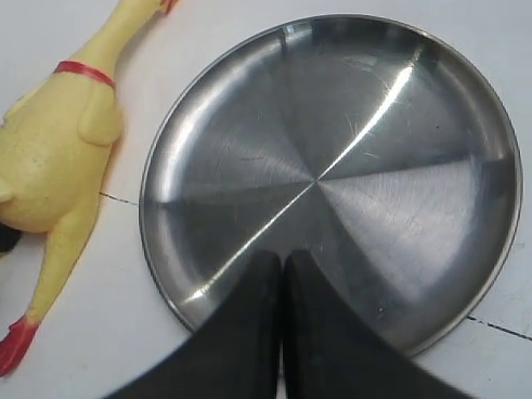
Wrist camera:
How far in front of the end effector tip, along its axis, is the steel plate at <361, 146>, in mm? about 270 mm
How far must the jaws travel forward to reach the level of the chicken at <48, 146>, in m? about 0.262 m
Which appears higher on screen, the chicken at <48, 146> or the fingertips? the chicken at <48, 146>
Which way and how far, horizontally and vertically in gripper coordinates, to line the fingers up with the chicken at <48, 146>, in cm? 15.8 cm left, 4.4 cm down
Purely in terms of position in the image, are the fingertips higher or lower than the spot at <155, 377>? higher
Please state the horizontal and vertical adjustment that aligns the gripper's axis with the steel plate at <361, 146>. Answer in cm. 6.6 cm right, 4.8 cm down
